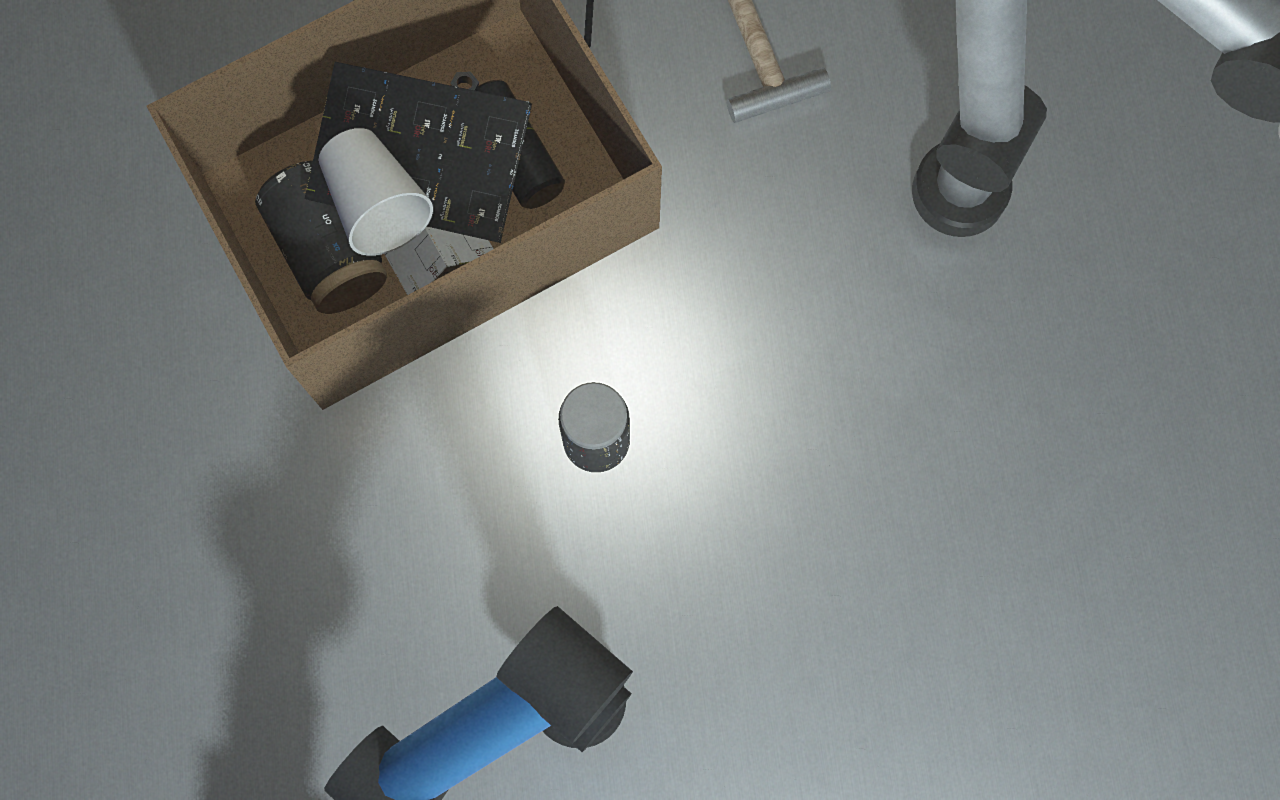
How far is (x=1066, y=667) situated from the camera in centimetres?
152.8

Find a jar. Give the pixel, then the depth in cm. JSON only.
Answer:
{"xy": [594, 427], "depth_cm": 146.1}

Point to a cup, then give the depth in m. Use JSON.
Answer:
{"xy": [369, 184], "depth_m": 1.435}

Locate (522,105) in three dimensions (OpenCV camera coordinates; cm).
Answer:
(-11.4, -28.6, 150.1)

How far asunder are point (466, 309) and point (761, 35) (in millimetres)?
445

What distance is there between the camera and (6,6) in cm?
169.6

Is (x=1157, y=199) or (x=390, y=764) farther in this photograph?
(x=1157, y=199)

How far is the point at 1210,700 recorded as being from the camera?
1.52 metres

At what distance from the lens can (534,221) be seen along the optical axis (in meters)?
1.64

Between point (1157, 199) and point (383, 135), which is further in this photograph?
point (1157, 199)

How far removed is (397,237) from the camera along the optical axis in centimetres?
150.3

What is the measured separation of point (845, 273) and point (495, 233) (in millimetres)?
378

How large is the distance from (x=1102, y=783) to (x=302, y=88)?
3.489 feet

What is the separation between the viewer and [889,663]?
152.8 cm

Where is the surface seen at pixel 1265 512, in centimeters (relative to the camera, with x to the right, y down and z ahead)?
(63.4, 11.4, 156.5)

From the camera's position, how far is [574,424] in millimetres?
1462

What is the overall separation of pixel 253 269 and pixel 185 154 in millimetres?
138

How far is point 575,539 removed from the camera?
155.7 cm
